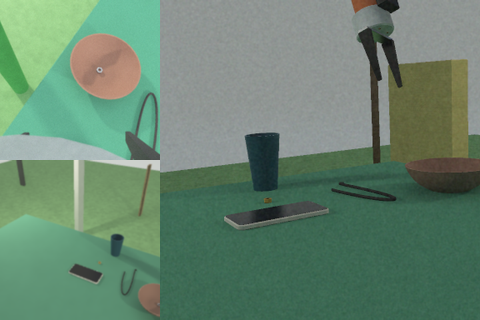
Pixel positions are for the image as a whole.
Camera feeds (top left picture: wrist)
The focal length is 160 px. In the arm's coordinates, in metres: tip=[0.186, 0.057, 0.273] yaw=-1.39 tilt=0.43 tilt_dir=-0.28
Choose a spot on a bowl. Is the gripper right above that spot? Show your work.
Bowl: pixel (111, 62)
Going straight down, the gripper lands at: (65, 141)
Offset right in the picture ≈ 0.104 m
Offset up in the picture ≈ 0.184 m
Picture right, in the arm's axes = (cos(yaw), sin(yaw)) = (cos(-1.39), sin(-1.39)) = (0.180, -0.984)
Picture up, in the arm's axes = (-sin(yaw), cos(yaw)) = (0.984, 0.180)
Move = offset right × picture right + offset up × picture up = 0.104 × (0.180, -0.984) + 0.184 × (0.984, 0.180) = (0.200, -0.069) m
Target = tip + move = (0.186, 0.057) + (0.200, -0.069) = (0.386, -0.012) m
Length of the move = √(0.200² + (-0.069)²) = 0.212 m
Lined up (within 0.02 m)? 0.212 ≥ 0.02, so no
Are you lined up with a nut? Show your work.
Nut: pixel (99, 69)
Going straight down, the gripper lands at: (65, 141)
Offset right in the picture ≈ 0.072 m
Offset up in the picture ≈ 0.163 m
Picture right, in the arm's axes = (cos(yaw), sin(yaw)) = (cos(-1.39), sin(-1.39)) = (0.180, -0.984)
Picture up, in the arm's axes = (-sin(yaw), cos(yaw)) = (0.984, 0.180)
Move = offset right × picture right + offset up × picture up = 0.072 × (0.180, -0.984) + 0.163 × (0.984, 0.180) = (0.173, -0.042) m
Target = tip + move = (0.186, 0.057) + (0.173, -0.042) = (0.359, 0.015) m
Length of the move = √(0.173² + (-0.042)²) = 0.178 m
Lined up (within 0.02 m)? 0.178 ≥ 0.02, so no
